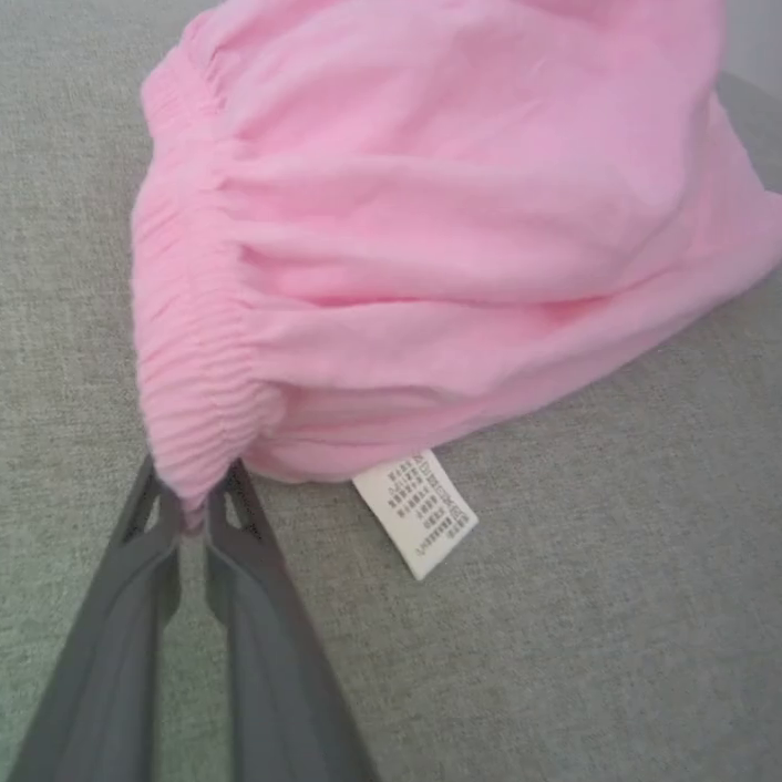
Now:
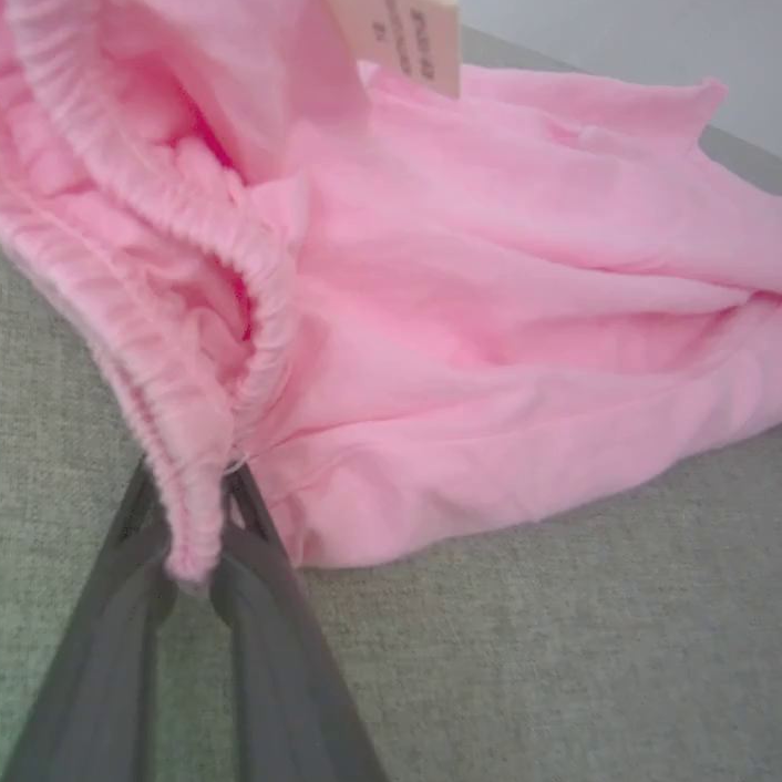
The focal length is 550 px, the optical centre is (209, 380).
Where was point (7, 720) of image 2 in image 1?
[85, 550]
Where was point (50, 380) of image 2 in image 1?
[64, 333]
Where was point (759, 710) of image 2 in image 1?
[667, 479]
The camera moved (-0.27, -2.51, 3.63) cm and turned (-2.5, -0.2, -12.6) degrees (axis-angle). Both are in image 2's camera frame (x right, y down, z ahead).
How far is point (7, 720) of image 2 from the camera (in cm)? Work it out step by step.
Match in image 1: (85, 550)
Lens distortion: small
Corrected for the turn = (85, 550) rotated by (2.5, 0.2, 12.6) degrees = (57, 494)
Disparity in y = 494 - 720 = -226 px
Pixels from centre = 494 - 380 = 114 px
Depth = (focal length × move down - pixels from centre × move ahead) / disparity = (550 × (-2.51) - 114 × 3.63) / (-226) = (-1380.5 - 413.82) / (-226) = -1794.32 / (-226) = 7.9 cm
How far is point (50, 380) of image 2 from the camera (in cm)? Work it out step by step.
Match in image 1: (64, 333)
Lens distortion: small
Corrected for the turn = (64, 333) rotated by (2.5, 0.2, 12.6) degrees = (82, 278)
Disparity in y = 278 - 380 = -102 px
Pixels from centre = 278 - 380 = -102 px
Depth = (focal length × move down - pixels from centre × move ahead) / disparity = (550 × (-2.51) - (-102) × 3.63) / (-102) = (-1380.5 - (-370.26)) / (-102) = -1010.24 / (-102) = 9.9 cm
